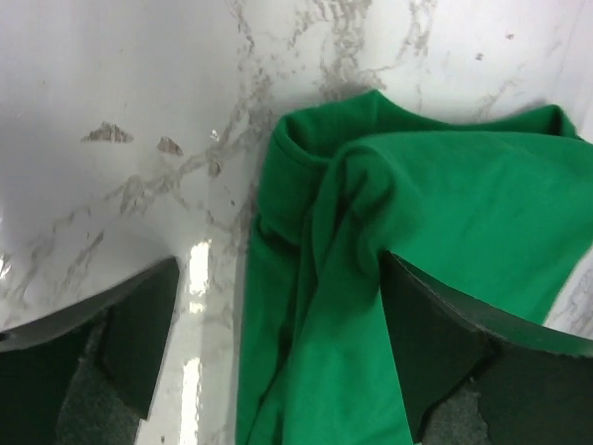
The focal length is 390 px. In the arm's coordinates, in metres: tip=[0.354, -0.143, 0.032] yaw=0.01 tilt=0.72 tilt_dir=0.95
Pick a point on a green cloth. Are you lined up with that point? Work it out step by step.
Green cloth: pixel (484, 205)
Going straight down, the gripper lands at: (259, 251)
Gap right in the picture: about 0.107 m
Gap up in the picture: about 0.011 m
Picture right, in the arm's axes = (cos(yaw), sin(yaw)) = (cos(0.01), sin(0.01)) = (1.000, 0.010)
Picture up, in the arm's axes = (-sin(yaw), cos(yaw)) = (-0.010, 1.000)
Move = gap right * picture right + gap up * picture up = 0.107 * (1.000, 0.010) + 0.011 * (-0.010, 1.000) = (0.107, 0.012) m
Target = tip + move = (0.354, -0.143) + (0.107, 0.012) = (0.461, -0.131) m
Distance to move = sqrt(0.107^2 + 0.012^2) = 0.108 m
Lined up (within 0.02 m)? 0.108 >= 0.02, so no
